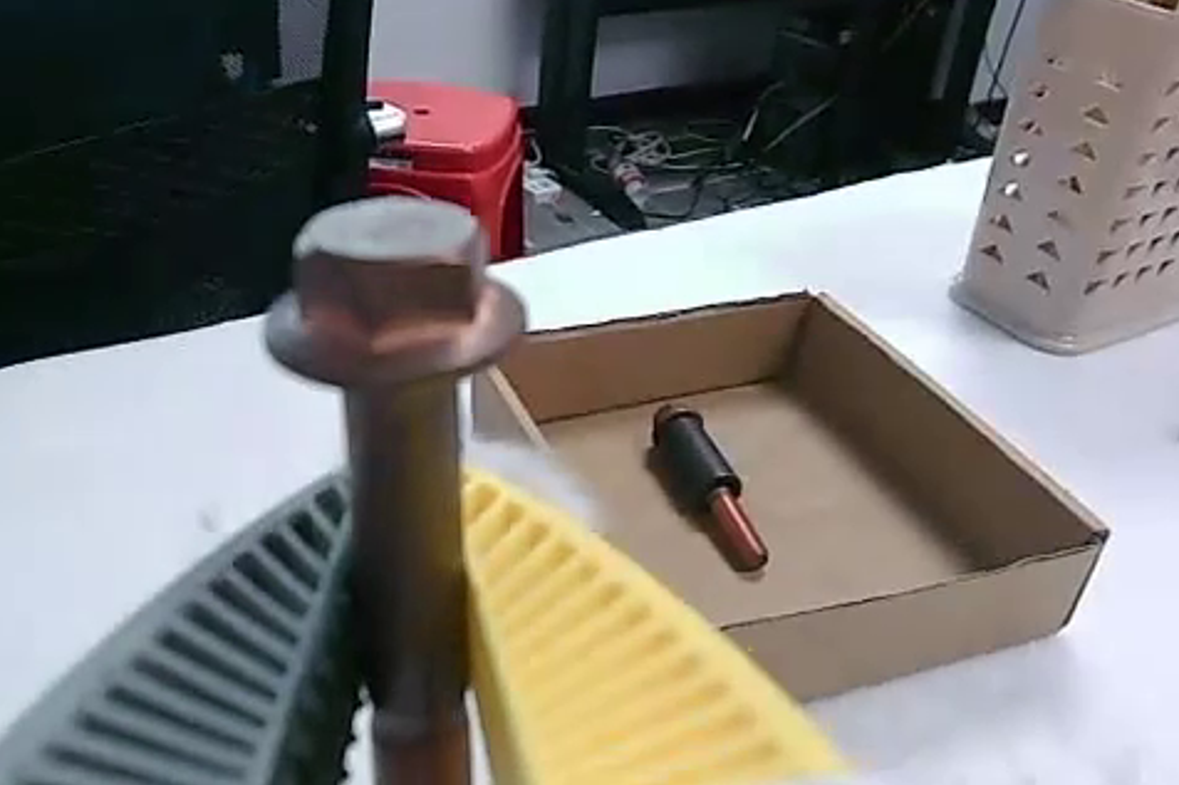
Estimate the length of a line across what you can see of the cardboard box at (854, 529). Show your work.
Actual size ≈ 17.2 cm
Edge pixels: (611, 325), (996, 648)
Size in the image = √((996 − 611)² + (648 − 325)²) = 503 px
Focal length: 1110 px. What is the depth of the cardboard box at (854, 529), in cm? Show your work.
Distance = focal length × actual size / size in the image = 1110 × 17.2 / 503 = 38.0 cm
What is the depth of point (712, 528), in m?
0.40
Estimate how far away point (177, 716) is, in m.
0.09
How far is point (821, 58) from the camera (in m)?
2.35
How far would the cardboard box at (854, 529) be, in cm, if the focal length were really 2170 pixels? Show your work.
Distance = focal length × actual size / size in the image = 2170 × 17.2 / 503 = 74.2 cm
